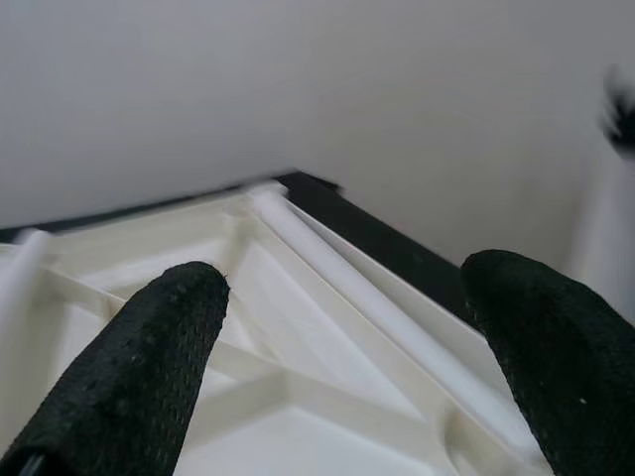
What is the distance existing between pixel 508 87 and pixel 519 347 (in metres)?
0.89

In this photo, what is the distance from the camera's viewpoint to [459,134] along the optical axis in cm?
81.9

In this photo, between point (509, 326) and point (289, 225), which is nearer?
point (509, 326)

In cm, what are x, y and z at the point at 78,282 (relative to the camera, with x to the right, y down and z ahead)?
(-23.0, 4.4, 38.3)

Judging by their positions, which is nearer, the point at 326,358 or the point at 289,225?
the point at 326,358

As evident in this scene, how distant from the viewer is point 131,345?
0.06 m

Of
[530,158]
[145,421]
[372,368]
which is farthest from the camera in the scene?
[530,158]

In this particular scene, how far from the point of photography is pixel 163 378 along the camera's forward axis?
0.214 ft

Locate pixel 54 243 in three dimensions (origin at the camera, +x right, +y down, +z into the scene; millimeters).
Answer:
(-263, 8, 398)

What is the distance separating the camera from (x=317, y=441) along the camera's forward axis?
0.784 ft

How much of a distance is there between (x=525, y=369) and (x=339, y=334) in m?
0.24

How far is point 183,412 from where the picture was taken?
0.07 meters

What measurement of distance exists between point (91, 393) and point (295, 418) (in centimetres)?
22.1

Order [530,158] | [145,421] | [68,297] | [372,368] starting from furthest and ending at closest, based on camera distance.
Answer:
[530,158] > [68,297] > [372,368] > [145,421]

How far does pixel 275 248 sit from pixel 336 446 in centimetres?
24.4

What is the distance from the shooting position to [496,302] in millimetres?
86

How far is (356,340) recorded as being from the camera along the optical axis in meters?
0.30

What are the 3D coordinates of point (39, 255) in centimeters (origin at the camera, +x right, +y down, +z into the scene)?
(-26.1, 1.8, 37.4)

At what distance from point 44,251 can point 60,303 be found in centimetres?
5.3

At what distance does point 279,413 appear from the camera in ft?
0.85

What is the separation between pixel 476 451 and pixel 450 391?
3.6 centimetres

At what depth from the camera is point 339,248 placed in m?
0.41
